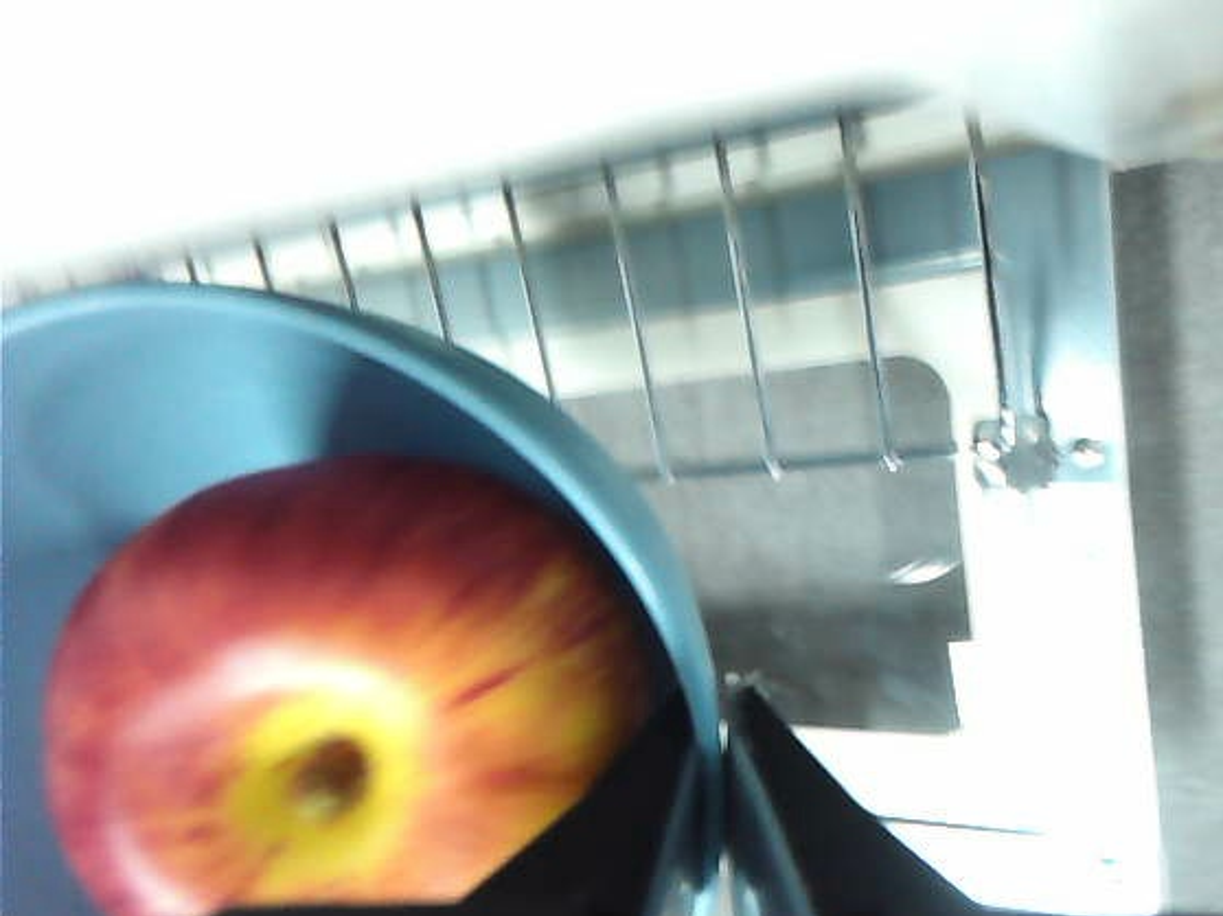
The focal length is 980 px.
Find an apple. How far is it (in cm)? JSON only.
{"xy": [334, 689], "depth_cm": 12.0}
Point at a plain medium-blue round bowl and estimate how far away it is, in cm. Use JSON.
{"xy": [147, 393], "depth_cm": 13.8}
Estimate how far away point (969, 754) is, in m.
0.233
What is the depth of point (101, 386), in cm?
13.5
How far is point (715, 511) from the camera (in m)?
0.285
